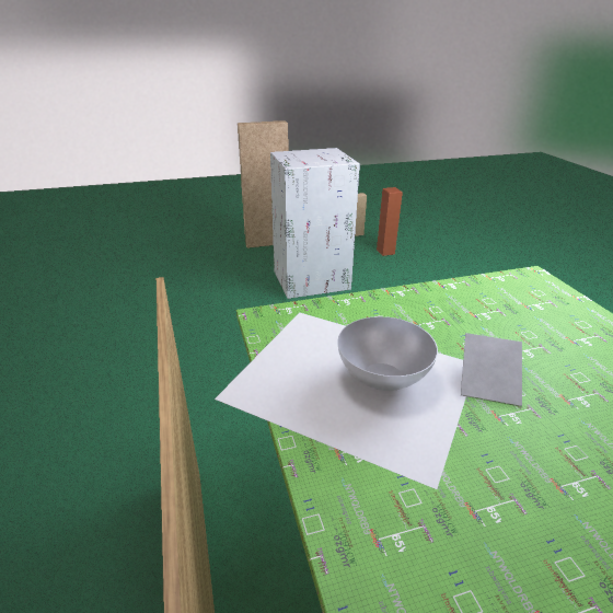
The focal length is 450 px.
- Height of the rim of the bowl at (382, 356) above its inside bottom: 4.0 in
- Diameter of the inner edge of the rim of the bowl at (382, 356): 9.3 in
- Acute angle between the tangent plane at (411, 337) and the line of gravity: 25°
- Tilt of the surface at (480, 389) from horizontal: 23°
